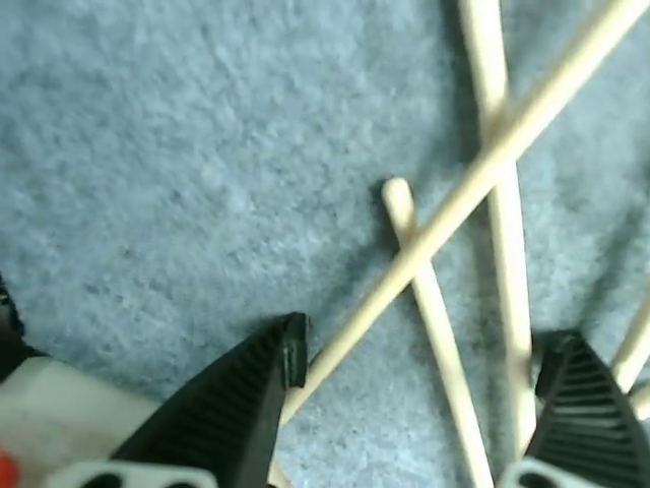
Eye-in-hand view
Please report the distance between the lens and the slanting chopstick seen at 457,198. In centimeters, please. A rough figure will do. Answer in JSON.
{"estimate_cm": 9}
Estimate how far from the lens the spot at 278,467 is. In centimeters, please. A rough figure will do. Answer in JSON.
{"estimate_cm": 15}
How far is the short chopstick seen at 444,356 from the slanting chopstick seen at 457,198, in centimeters? A rough figure will do. Answer in JSON.
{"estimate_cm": 5}
Determine the distance from the spot at 252,51 to the spot at 535,173. In centimeters, please. A rough figure will do. Answer in JSON.
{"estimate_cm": 6}
Range to the short chopstick seen at 444,356, in centimeters? A rough figure will do. Answer in JSON.
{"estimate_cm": 12}
How far is the spot at 252,51 from me, looking through this camera, in centimeters? A rough figure will do. Answer in JSON.
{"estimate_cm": 8}
Depth-wise, how much farther is the spot at 107,380 than the spot at 76,115, in centimeters? A rough figure will do. Answer in JSON.
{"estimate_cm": 4}
